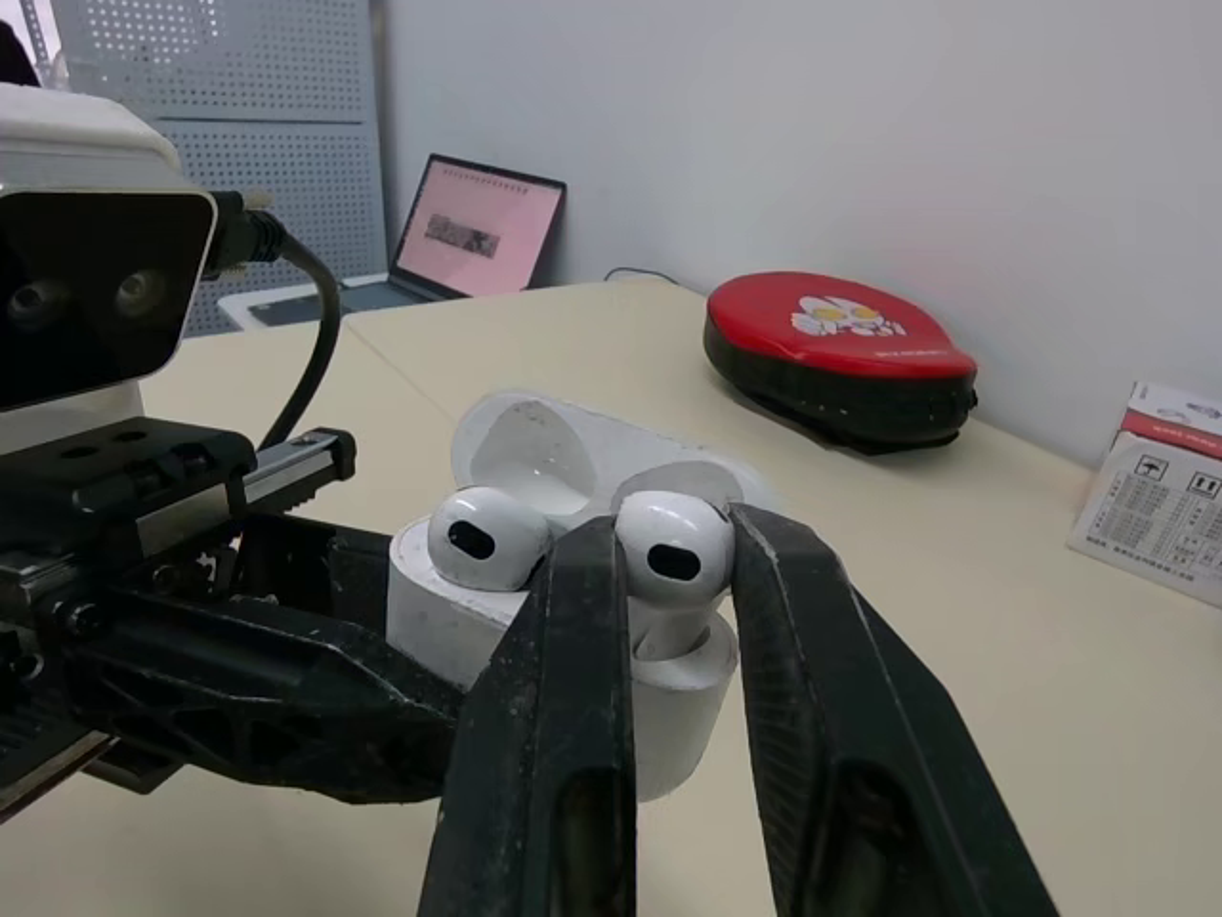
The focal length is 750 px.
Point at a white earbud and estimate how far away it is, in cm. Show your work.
Pixel: (489, 539)
Opposite edges: (460, 585), (510, 497)
Span in pixels = √((510 - 460)² + (585 - 497)²) = 101 px
Physical span ≈ 1.4 cm
Depth = focal length × physical span / span in pixels = 750 × 1.4 / 101 = 10.4 cm
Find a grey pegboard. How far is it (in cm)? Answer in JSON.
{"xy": [176, 58], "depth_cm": 104.8}
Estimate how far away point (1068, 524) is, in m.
0.483
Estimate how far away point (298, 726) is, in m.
0.097
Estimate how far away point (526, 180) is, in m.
1.005
